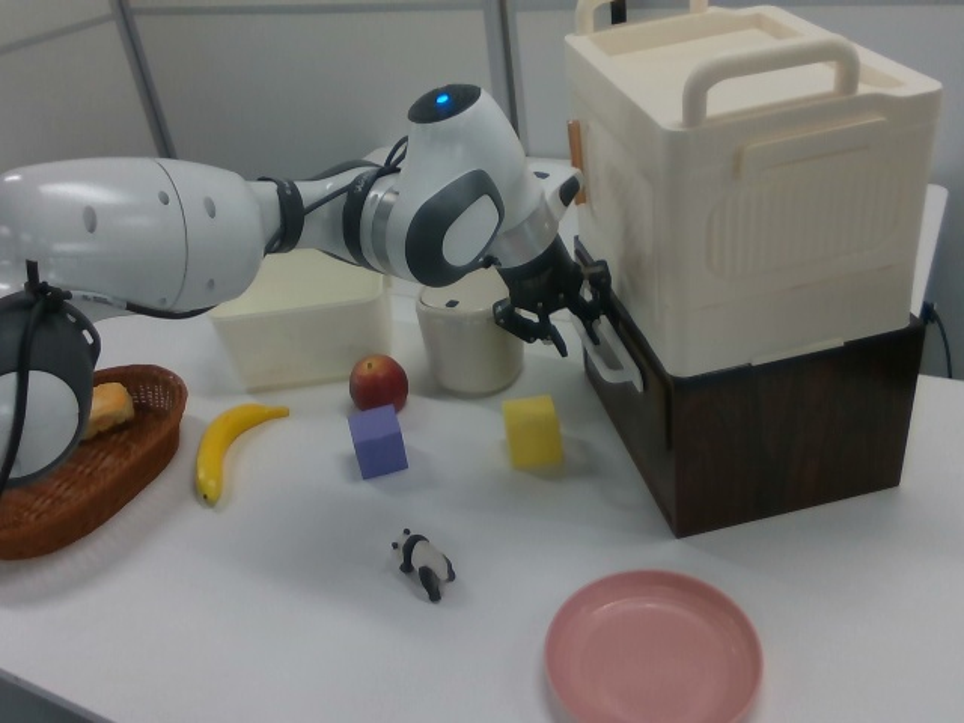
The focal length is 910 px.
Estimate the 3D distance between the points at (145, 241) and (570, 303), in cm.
49.9
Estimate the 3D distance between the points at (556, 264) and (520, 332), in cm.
11.4
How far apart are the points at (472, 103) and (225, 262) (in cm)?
27.7
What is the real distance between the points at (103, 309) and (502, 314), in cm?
48.1
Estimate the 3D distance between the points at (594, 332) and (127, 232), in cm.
57.2
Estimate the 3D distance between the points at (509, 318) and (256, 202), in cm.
39.5
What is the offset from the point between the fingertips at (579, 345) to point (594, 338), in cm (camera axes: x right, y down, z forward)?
1.5, -0.8, -2.2
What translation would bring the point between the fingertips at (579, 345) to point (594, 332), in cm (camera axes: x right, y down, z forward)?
1.4, -1.5, -2.3
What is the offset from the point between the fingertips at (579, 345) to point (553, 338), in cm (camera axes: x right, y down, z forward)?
-3.2, -0.8, -2.6
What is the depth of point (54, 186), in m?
0.568
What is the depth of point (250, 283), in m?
0.670
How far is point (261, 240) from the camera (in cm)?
66.0
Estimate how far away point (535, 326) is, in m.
1.028
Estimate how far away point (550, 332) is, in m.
1.016
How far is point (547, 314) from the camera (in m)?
0.988
